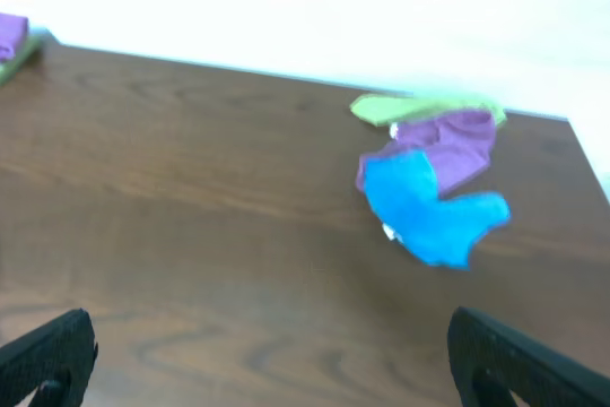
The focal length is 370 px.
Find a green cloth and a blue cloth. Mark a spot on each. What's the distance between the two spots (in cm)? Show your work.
Green cloth: pixel (380, 109), depth ≈ 70.4 cm
Blue cloth: pixel (441, 226), depth ≈ 50.1 cm
Offset across the image ≈ 21.3 cm
Depth offset = 70.4 - 50.1 = 20.3 cm
Straight-line distance = √(offset across the image² + depth offset²) = √(21.3² + 20.3²) = 29.4 cm
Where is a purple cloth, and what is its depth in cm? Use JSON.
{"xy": [453, 136], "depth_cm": 62.1}
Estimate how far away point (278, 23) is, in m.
0.70
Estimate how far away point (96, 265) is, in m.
0.51
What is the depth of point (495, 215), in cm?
50.4
